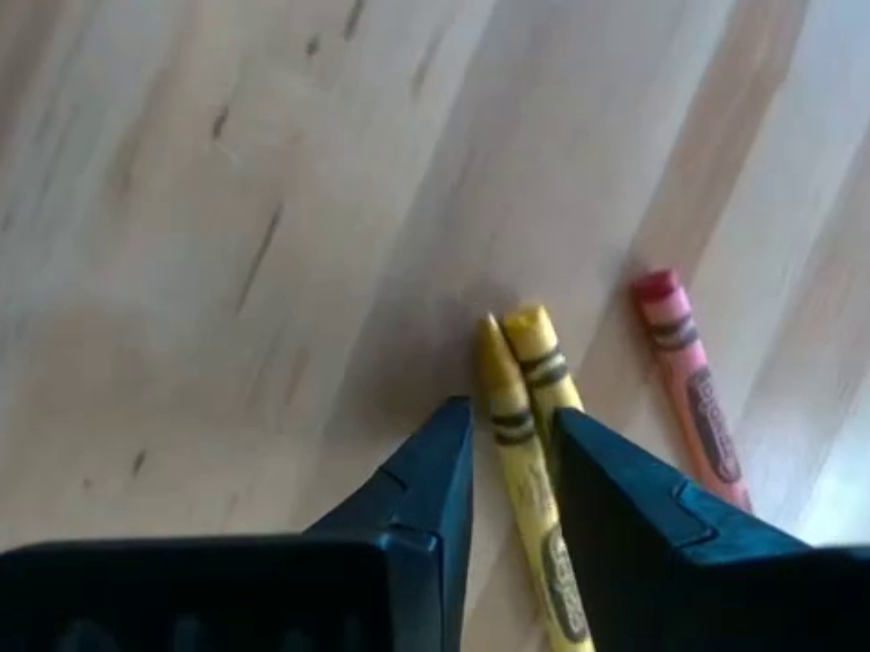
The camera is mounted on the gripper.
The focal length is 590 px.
[request] Would the fingers be to the right of the pink crayon at column 660, row 292 in this picture? (yes/no)
[reply] no
[request] If the gripper has to get away from the pink crayon at column 660, row 292, which way should it move vertically in the image, down or up?
[reply] down
[request] How must the pink crayon at column 660, row 292 translate in the camera frame (left/right, up/down, forward/back) to arrive where the yellow crayon at column 530, row 334 is?
[reply] left 2.7cm / down 0.8cm / back 0.8cm
